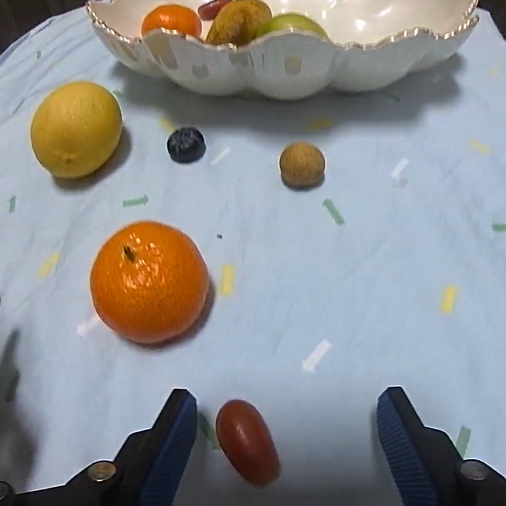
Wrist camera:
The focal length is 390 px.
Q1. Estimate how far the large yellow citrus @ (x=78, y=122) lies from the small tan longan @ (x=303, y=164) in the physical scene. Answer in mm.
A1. around 119 mm

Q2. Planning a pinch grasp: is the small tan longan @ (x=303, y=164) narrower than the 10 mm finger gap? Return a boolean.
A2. false

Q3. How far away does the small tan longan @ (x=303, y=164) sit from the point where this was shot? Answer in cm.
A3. around 18 cm

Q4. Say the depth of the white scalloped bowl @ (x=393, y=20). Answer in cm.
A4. around 26 cm

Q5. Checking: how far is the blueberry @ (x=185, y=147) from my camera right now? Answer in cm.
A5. around 19 cm

